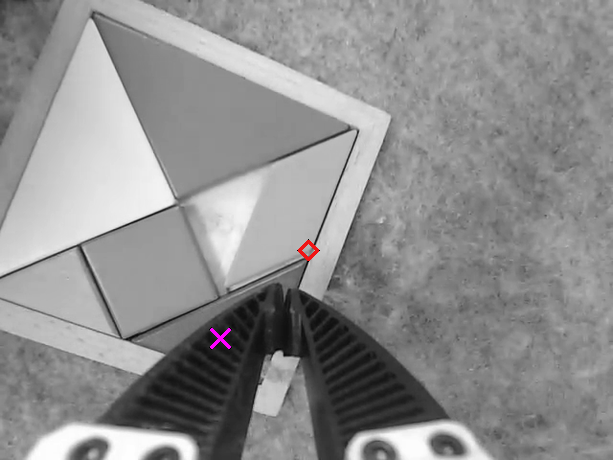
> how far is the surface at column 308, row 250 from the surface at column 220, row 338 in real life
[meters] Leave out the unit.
0.064
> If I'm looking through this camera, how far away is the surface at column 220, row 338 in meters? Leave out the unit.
0.102
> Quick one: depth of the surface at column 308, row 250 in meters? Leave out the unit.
0.161
